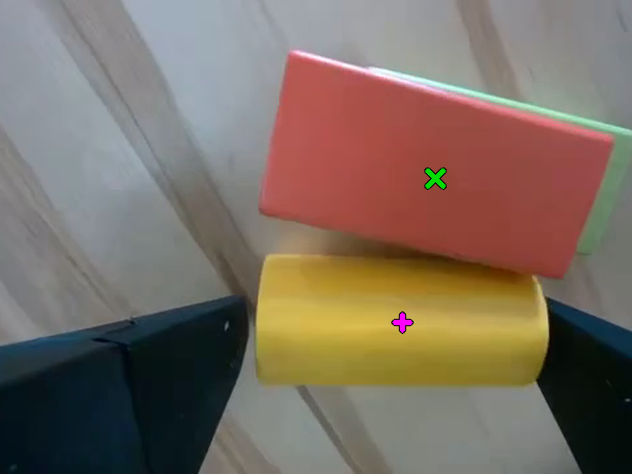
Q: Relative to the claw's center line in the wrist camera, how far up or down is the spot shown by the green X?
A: up by 0.039 meters
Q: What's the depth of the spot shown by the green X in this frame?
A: 0.079 meters
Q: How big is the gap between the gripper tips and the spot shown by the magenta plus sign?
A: 0.025 meters
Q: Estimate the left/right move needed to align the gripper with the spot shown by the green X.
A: right by 0.006 meters
